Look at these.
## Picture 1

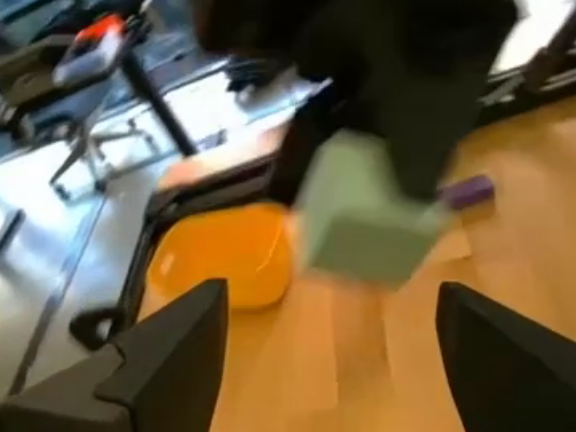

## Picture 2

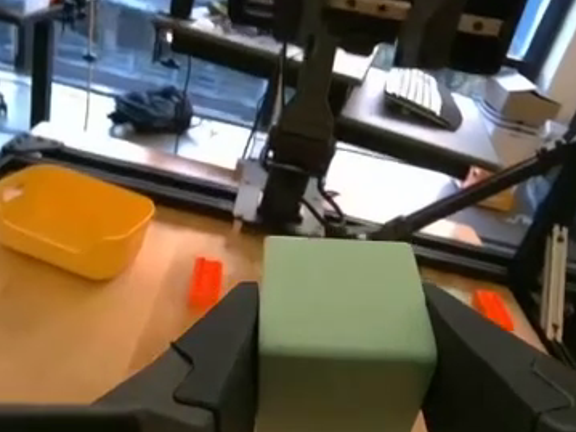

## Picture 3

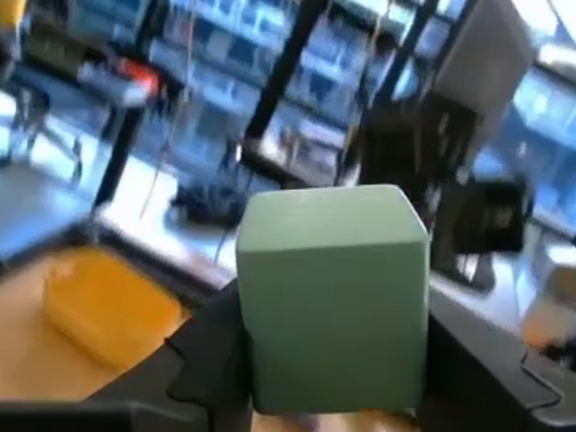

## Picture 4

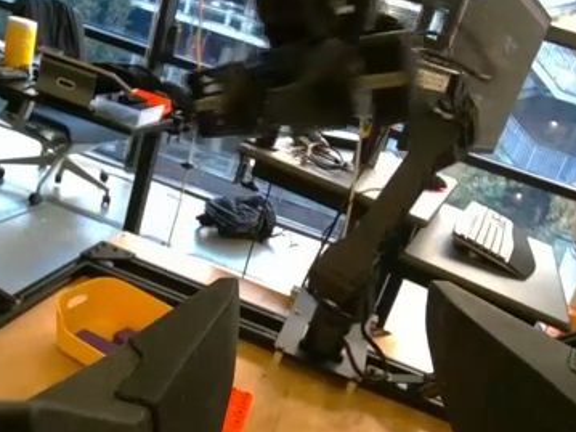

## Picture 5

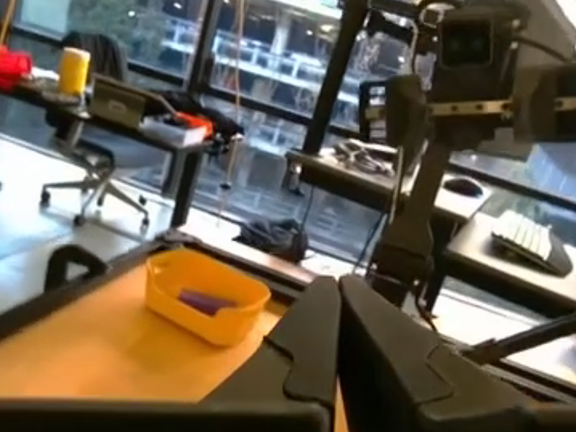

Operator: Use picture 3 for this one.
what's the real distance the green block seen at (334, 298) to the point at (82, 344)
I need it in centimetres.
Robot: about 58 cm
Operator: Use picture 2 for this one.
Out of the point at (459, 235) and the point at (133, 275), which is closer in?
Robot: the point at (133, 275)
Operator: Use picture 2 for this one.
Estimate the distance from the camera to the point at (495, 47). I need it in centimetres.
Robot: about 35 cm
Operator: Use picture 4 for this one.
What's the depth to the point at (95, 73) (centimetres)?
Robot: about 196 cm
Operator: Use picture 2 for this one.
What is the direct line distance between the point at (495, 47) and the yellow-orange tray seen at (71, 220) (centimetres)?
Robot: about 48 cm
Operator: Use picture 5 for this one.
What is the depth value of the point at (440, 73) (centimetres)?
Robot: about 47 cm
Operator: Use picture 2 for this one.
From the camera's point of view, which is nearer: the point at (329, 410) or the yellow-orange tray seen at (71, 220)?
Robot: the point at (329, 410)
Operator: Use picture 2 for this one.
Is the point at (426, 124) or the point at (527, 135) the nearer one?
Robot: the point at (426, 124)
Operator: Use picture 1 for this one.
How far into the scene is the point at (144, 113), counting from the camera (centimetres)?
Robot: about 345 cm
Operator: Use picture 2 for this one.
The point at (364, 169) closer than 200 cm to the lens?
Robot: yes
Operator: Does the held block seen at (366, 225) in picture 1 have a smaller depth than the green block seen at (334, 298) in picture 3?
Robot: no
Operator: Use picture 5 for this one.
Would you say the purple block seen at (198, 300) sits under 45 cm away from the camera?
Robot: no
